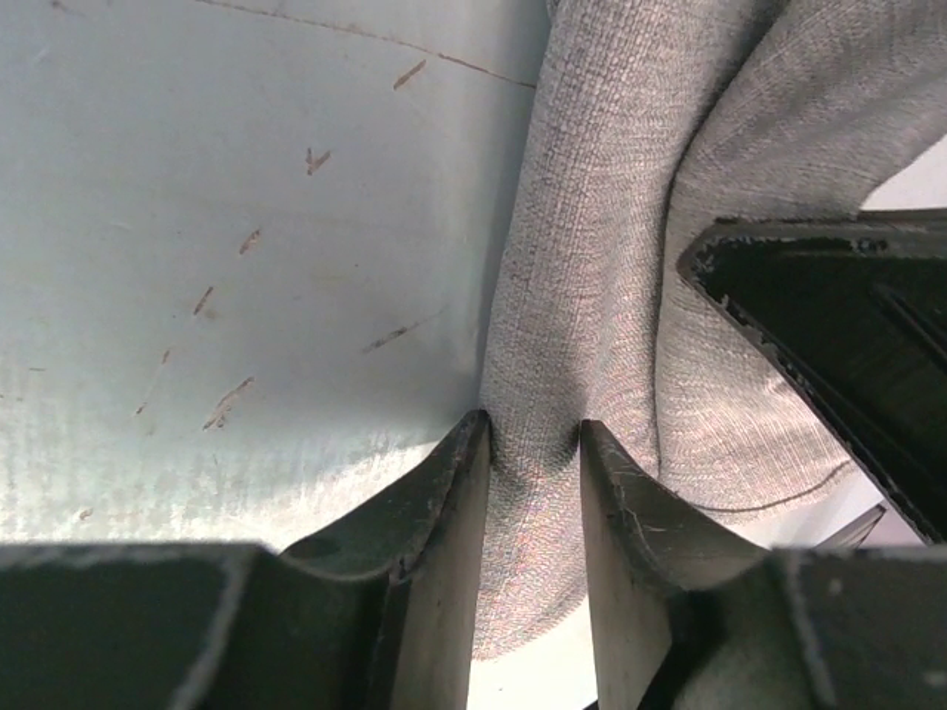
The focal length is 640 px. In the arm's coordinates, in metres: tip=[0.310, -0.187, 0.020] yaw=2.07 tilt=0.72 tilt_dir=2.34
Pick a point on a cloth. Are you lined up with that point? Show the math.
Cloth: pixel (745, 110)
Going straight down, the gripper lands at: (535, 433)
Error right in the picture: about 0.056 m
Error up in the picture: about 0.063 m
Picture right, in the arm's axes = (cos(yaw), sin(yaw)) = (cos(2.07), sin(2.07)) = (-0.479, 0.878)
Picture up, in the arm's axes = (-sin(yaw), cos(yaw)) = (-0.878, -0.479)
Move = error right * picture right + error up * picture up = 0.056 * (-0.479, 0.878) + 0.063 * (-0.878, -0.479) = (-0.082, 0.019) m
Target = tip + move = (0.310, -0.187) + (-0.082, 0.019) = (0.228, -0.168) m
Length of the move = sqrt((-0.082)^2 + 0.019^2) = 0.084 m
Lined up (within 0.02 m)? 0.084 >= 0.02, so no
